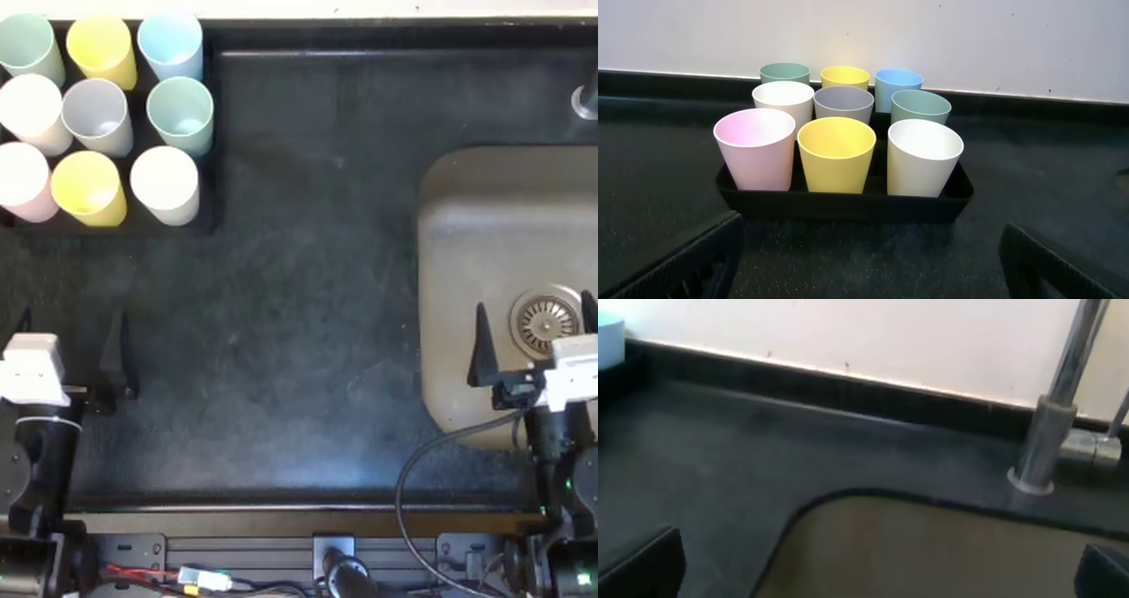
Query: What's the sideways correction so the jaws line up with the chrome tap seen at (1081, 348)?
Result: right 17.9 cm
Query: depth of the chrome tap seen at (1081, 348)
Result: 37.2 cm
